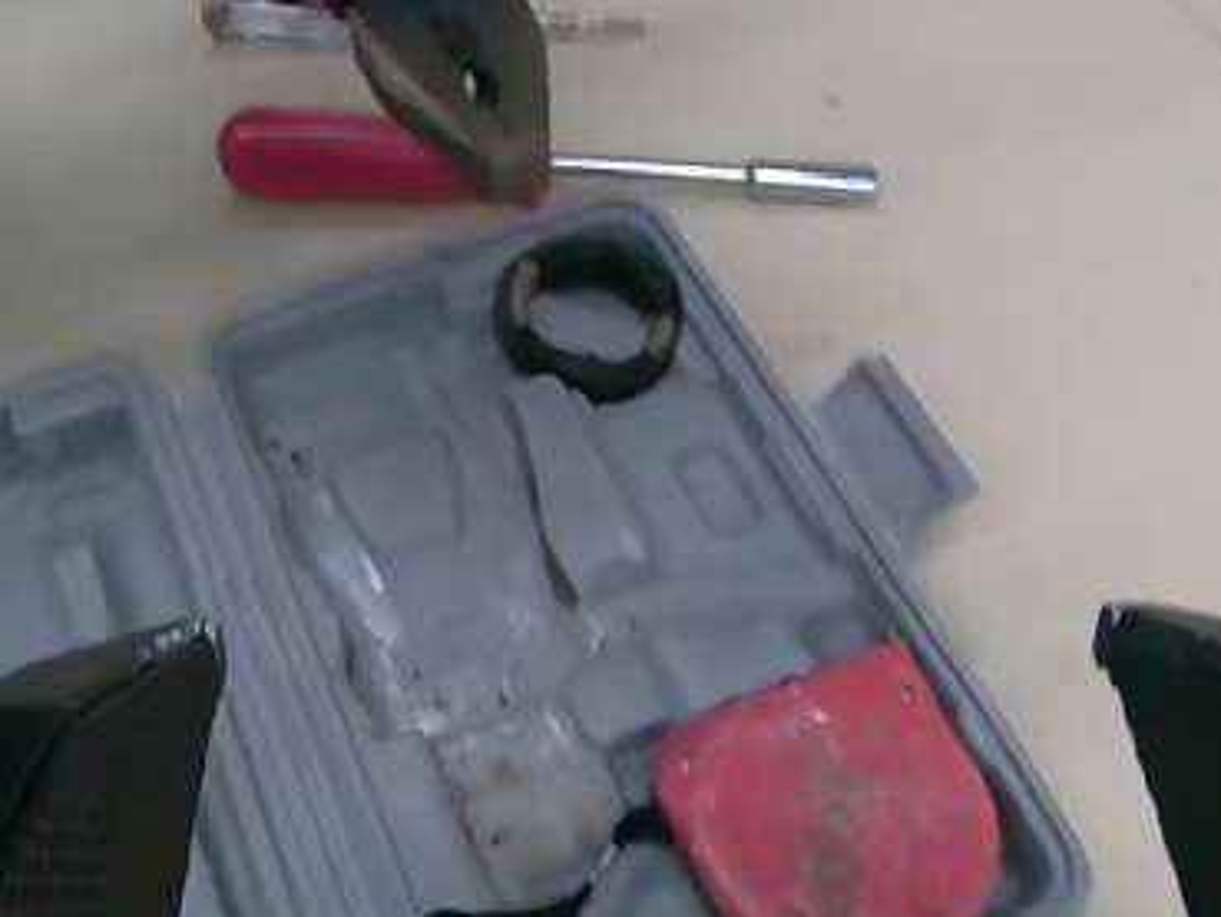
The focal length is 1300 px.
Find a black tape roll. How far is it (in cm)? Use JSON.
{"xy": [620, 269], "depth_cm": 32.3}
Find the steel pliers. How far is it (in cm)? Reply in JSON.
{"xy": [431, 4], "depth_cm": 20.1}
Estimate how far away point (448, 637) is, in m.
0.28
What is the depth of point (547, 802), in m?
0.26
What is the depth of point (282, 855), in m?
0.24
